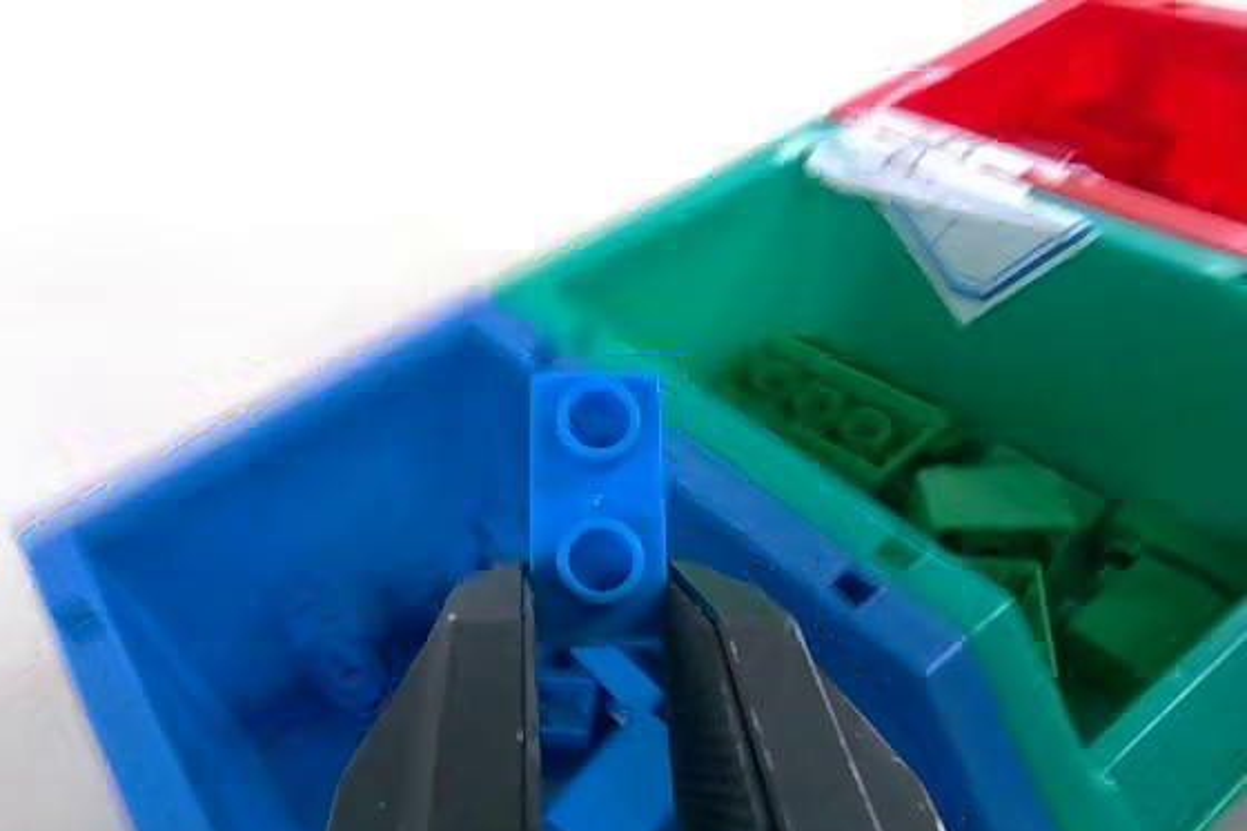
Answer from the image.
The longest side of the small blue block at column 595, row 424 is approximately 1.2 in.
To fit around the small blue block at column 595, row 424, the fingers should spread 0.6 in.
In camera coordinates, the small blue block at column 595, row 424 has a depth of 4.0 in.
